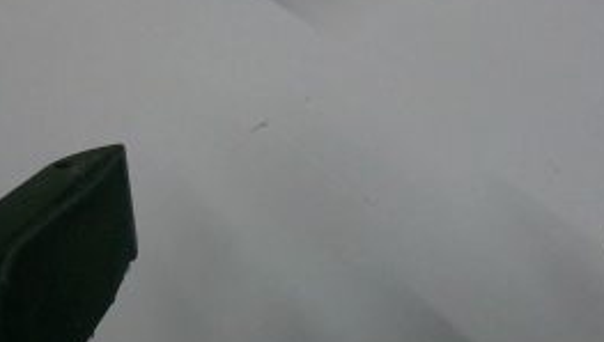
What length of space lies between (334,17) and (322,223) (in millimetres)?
90

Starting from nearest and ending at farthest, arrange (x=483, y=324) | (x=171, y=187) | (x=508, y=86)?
(x=483, y=324) → (x=171, y=187) → (x=508, y=86)

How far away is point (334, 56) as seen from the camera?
0.589 ft

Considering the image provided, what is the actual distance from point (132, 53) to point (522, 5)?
154mm

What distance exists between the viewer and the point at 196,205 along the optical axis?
0.146m

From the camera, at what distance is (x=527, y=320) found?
126 millimetres

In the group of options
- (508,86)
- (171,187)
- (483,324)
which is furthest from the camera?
(508,86)

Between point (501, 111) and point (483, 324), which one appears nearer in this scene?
point (483, 324)

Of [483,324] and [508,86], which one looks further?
[508,86]

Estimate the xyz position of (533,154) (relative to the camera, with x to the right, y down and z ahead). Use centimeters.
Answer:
(7.3, -0.5, 15.4)

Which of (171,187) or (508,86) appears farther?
(508,86)

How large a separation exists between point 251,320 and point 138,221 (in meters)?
0.043

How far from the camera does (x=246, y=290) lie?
0.132 meters

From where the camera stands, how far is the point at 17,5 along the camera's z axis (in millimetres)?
197

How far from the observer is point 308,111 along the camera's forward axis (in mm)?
165

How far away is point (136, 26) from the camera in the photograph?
18.9cm

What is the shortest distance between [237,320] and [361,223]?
0.042m

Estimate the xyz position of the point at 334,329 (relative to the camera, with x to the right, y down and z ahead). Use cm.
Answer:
(0.8, 3.9, 12.6)

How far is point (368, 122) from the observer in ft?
0.531

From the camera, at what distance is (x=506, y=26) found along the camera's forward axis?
18.8cm

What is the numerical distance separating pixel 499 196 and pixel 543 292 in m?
0.030

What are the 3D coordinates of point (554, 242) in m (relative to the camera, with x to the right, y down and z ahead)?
(0.071, 0.020, 0.137)

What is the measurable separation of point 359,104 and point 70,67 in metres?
0.102
